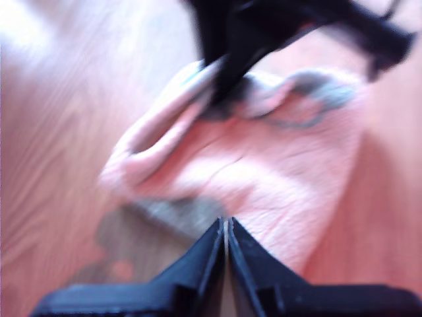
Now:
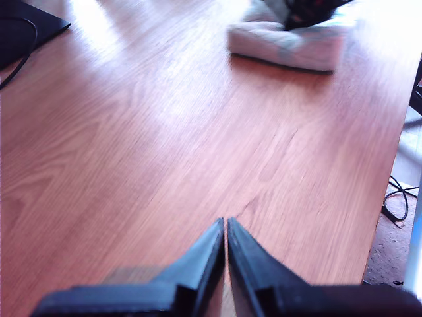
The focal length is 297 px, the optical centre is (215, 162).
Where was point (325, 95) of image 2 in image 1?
hidden
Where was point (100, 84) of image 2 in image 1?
[44, 96]
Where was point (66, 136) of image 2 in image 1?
[31, 180]
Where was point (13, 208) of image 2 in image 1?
[9, 295]
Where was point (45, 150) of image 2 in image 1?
[14, 208]
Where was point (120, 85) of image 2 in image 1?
[70, 88]
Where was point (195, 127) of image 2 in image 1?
hidden
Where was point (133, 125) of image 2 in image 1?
[107, 137]
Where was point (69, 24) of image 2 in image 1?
out of view
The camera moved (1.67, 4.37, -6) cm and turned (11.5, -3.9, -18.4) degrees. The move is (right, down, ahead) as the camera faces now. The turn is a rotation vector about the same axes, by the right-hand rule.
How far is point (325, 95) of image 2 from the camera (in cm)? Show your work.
In image 1: hidden, so can't triangulate
Depth ≈ 33.6 cm
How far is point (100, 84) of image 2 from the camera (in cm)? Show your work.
In image 1: (44, 96)
Lens distortion: small
Without the rotation = (44, 96) rotated by (-11.5, 3.9, 18.4) degrees = (94, 113)
Shift in y = 113 - 84 = 29 px
Pixels from centre = 113 - 162 = -49 px
Depth = (focal length × move down - pixels from centre × move ahead) / shift = (297 × 4.37 - (-49) × (-6)) / 29 = (1297.89 - 294) / 29 = 1003.89 / 29 = 34.6 cm
